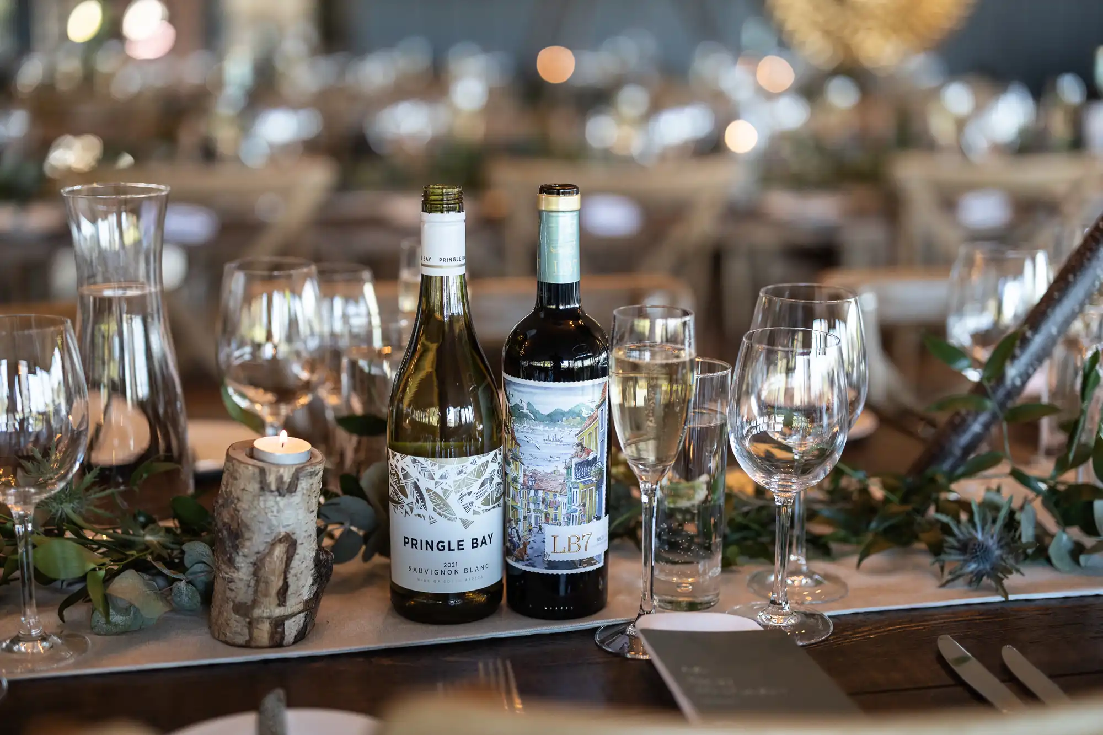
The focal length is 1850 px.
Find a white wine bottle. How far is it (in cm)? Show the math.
Pixel: (443, 443)
Edges: (440, 184), (446, 621)
Size in pixels = √((446 − 440)² + (621 − 184)²) = 437 px
True size ≈ 30.1 cm
Distance from the camera = focal length × true size / size in pixels = 1850 × 30.1 / 437 = 127.4 cm
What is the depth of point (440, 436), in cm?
129.2
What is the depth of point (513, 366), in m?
1.253
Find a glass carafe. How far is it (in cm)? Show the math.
Pixel: (126, 336)
Edges: (110, 183), (143, 503)
Size in pixels = √((143 − 110)² + (503 − 183)²) = 322 px
True size ≈ 24.8 cm
Distance from the camera = focal length × true size / size in pixels = 1850 × 24.8 / 322 = 142.5 cm
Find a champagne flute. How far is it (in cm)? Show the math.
Pixel: (647, 425)
Edges: (631, 656), (657, 306)
Size in pixels = √((657 − 631)² + (656 − 306)²) = 351 px
True size ≈ 23.5 cm
Distance from the camera = focal length × true size / size in pixels = 1850 × 23.5 / 351 = 123.9 cm
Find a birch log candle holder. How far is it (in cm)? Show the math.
Pixel: (268, 550)
Edges: (263, 647), (272, 437)
Size in pixels = √((272 − 263)² + (647 − 437)²) = 210 px
True size ≈ 13.8 cm
Distance from the camera = focal length × true size / size in pixels = 1850 × 13.8 / 210 = 121.6 cm
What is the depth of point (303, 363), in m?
1.534
